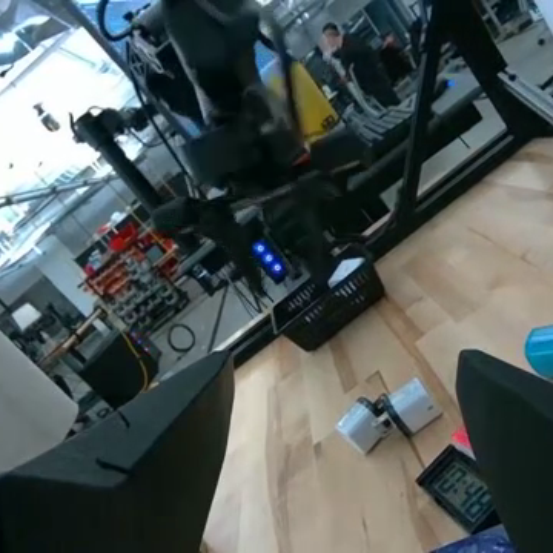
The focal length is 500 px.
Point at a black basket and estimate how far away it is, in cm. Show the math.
Location: (317, 309)
Edge pixels: (286, 334), (374, 266)
Size in pixels = √((374 - 286)² + (334 - 266)²) = 111 px
Physical size ≈ 13.7 cm
Distance = focal length × physical size / size in pixels = 500 × 13.7 / 111 = 61.7 cm
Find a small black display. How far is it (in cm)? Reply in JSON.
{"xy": [449, 481], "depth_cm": 30.4}
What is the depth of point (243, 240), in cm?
41.9
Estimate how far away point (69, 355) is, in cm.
408.5
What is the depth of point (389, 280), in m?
0.659
